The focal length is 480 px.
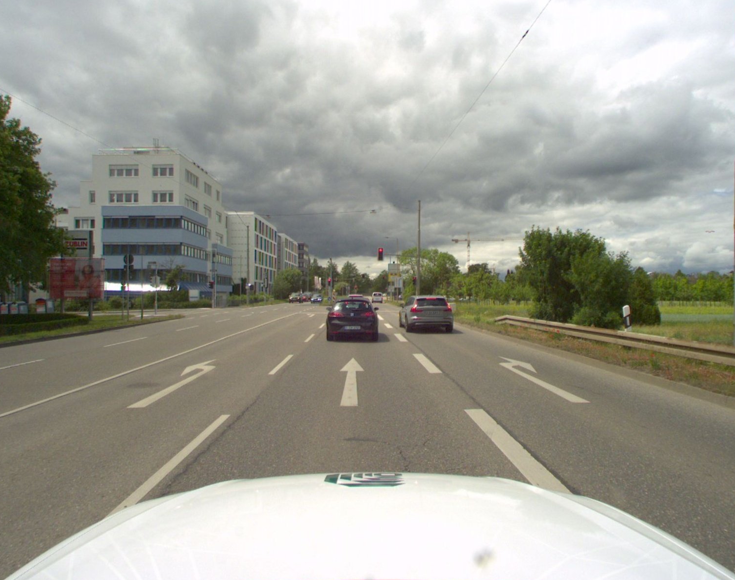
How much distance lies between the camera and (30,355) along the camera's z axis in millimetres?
12798

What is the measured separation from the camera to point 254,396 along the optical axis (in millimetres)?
7206

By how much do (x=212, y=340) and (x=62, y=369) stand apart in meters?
5.90

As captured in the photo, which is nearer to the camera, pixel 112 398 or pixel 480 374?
pixel 112 398

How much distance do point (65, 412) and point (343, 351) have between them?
23.8 ft

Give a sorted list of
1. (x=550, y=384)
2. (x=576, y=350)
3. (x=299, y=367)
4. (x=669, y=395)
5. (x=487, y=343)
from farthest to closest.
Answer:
(x=487, y=343), (x=576, y=350), (x=299, y=367), (x=550, y=384), (x=669, y=395)

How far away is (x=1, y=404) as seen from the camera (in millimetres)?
6810

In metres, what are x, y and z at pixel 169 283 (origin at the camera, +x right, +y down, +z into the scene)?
(-23.76, -0.75, 56.31)

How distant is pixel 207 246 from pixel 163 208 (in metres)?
13.6

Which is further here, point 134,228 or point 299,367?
point 134,228

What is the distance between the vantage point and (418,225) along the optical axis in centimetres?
4808

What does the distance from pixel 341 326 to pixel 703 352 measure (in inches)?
375

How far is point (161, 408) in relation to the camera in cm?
643

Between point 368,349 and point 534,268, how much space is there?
658 cm

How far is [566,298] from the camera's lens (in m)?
16.1

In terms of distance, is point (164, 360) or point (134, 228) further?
point (134, 228)

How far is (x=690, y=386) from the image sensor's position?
7031 millimetres

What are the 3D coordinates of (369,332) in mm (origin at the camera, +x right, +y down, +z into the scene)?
(54, 1343, 15052)

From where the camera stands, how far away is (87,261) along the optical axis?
115 feet

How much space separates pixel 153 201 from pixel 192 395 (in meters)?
66.6

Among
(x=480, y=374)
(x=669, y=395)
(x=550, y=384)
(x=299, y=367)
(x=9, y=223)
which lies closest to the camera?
(x=669, y=395)

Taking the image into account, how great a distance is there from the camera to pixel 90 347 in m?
14.8

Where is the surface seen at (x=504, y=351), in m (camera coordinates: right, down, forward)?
(3.51, 1.58, 12.28)
